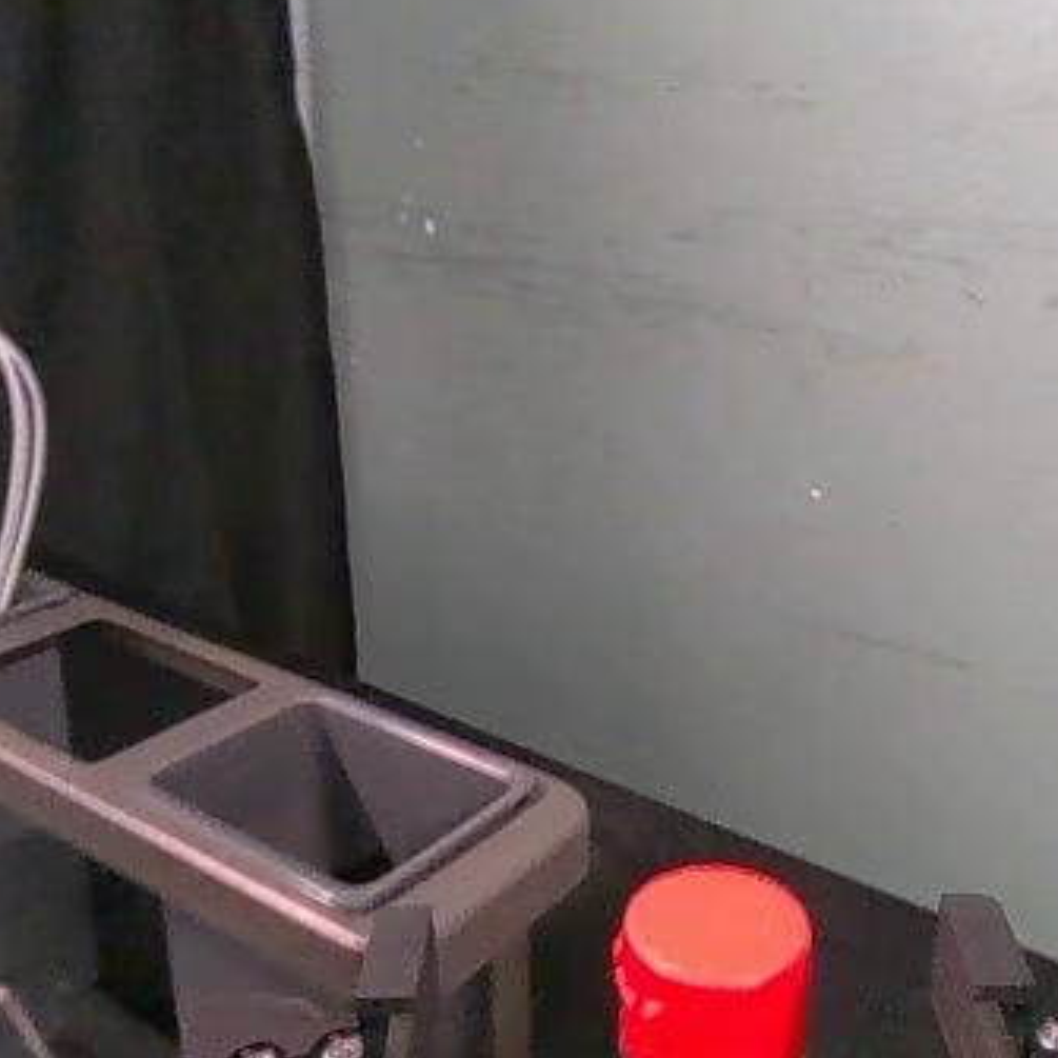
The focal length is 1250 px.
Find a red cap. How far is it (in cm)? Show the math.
Position in the image: (712, 952)
Endpoints: (617, 985), (806, 985)
Size in the image = 806 − 617 = 189 px
True size ≈ 2.9 cm
Distance = focal length × true size ÷ size in the image = 1250 × 2.9 ÷ 189 = 19.2 cm
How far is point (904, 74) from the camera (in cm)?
68.1
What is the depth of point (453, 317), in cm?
92.0
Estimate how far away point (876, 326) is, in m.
0.730
